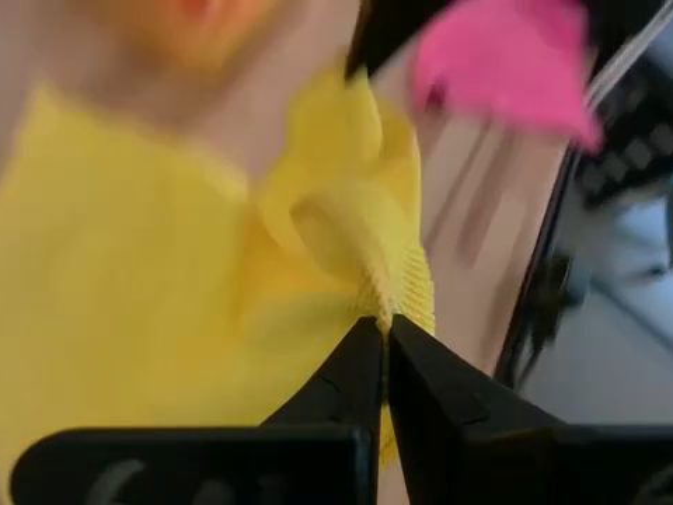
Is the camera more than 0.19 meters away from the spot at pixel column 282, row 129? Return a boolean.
true
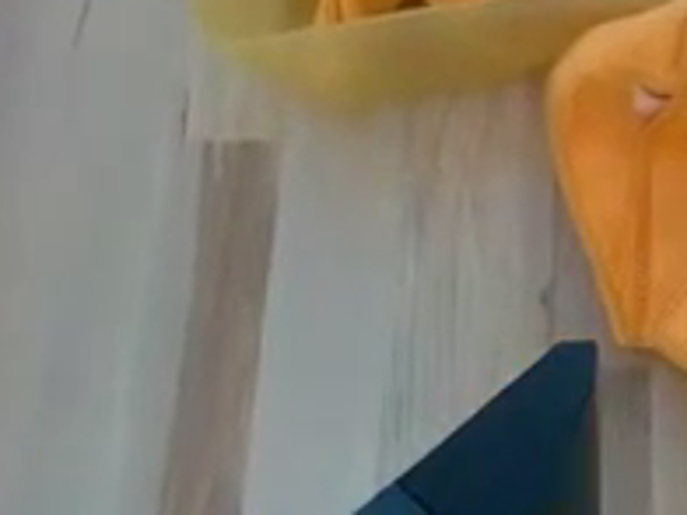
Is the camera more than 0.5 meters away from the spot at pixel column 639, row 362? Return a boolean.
false
